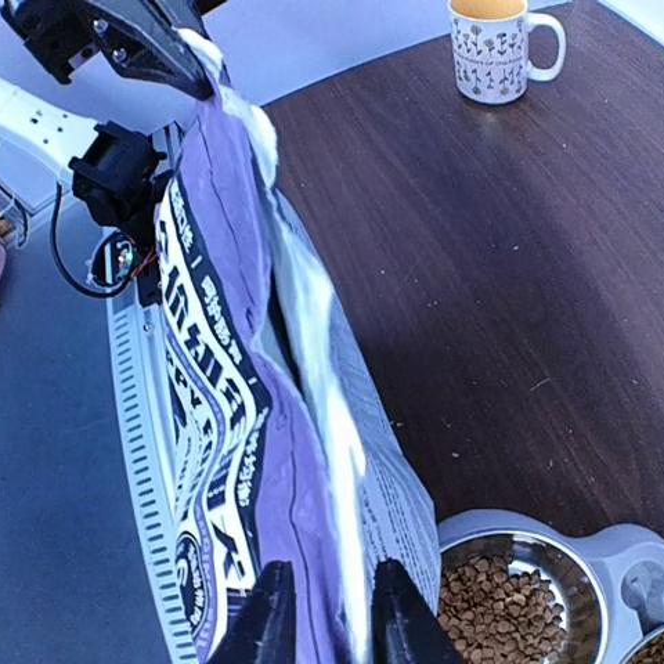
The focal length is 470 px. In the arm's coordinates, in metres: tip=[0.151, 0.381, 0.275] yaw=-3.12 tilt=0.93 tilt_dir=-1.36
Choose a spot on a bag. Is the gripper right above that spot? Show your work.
Bag: pixel (238, 328)
Where the gripper would land: (419, 563)
Error right in the picture ≈ -0.037 m
Error up in the picture ≈ 0.078 m
Picture right, in the arm's axes = (cos(yaw), sin(yaw)) = (cos(-3.12), sin(-3.12)) = (-1.000, -0.022)
Picture up, in the arm's axes = (-sin(yaw), cos(yaw)) = (0.022, -1.000)
Move = error right * picture right + error up * picture up = -0.037 * (-1.000, -0.022) + 0.078 * (0.022, -1.000) = (0.039, -0.077) m
Target = tip + move = (0.151, 0.381) + (0.039, -0.077) = (0.190, 0.304) m
Distance to move = sqrt(0.039^2 + (-0.077)^2) = 0.086 m
Lined up (within 0.02 m)? 0.086 >= 0.02, so no
